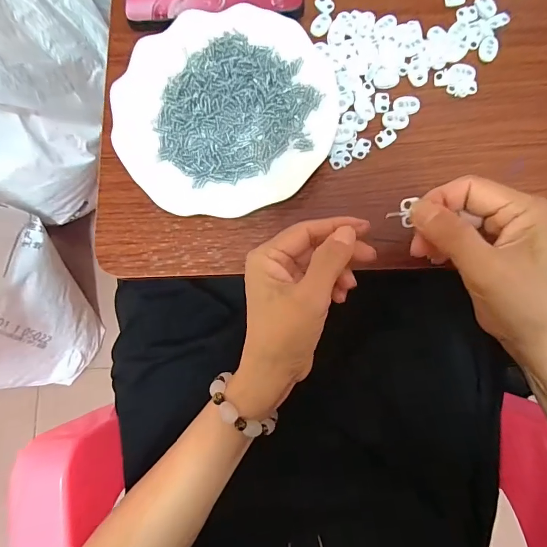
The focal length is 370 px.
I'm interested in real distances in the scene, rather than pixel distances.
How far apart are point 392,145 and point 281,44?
13.2cm

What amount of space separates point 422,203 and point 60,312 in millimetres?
702

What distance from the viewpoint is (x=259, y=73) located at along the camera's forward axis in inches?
12.67

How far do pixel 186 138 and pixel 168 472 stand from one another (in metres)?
0.26

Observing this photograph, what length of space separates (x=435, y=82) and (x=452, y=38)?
4.4cm

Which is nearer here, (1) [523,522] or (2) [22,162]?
(1) [523,522]

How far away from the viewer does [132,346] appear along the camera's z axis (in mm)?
422

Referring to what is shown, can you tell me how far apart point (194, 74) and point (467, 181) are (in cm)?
24.3

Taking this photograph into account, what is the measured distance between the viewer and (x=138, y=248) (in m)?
0.33

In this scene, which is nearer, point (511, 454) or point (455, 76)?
point (455, 76)

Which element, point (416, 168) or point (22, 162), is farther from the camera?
point (22, 162)

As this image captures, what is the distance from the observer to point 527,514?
333mm

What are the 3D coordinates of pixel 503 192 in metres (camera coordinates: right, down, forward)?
(0.141, -0.050, 0.222)

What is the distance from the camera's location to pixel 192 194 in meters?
0.30

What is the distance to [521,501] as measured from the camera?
34.0 centimetres

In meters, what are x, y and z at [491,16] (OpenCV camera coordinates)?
(0.197, -0.232, 0.326)

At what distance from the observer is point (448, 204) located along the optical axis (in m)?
0.24

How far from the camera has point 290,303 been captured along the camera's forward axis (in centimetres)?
22.6

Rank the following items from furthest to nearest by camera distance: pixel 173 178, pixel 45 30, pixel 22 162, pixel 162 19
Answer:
pixel 22 162, pixel 45 30, pixel 162 19, pixel 173 178

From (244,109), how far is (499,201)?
0.706 feet

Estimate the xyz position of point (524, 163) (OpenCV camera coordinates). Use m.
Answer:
(0.215, -0.094, 0.309)

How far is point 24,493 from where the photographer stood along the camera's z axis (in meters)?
0.38

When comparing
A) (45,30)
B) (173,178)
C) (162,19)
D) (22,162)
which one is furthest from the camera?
(22,162)
